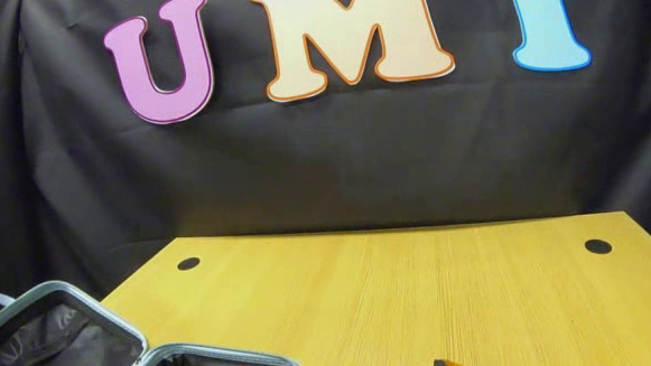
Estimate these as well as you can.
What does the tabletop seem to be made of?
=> Wood or wood-look laminate
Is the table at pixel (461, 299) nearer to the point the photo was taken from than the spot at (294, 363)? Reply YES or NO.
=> NO
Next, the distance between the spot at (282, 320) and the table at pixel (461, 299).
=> 28.8 cm
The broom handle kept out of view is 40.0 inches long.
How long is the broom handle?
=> 40.0 inches
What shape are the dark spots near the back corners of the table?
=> Round, like flat discs
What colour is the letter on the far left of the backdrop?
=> It is purple with a darker outline.
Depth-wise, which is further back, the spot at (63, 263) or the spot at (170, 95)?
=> the spot at (63, 263)
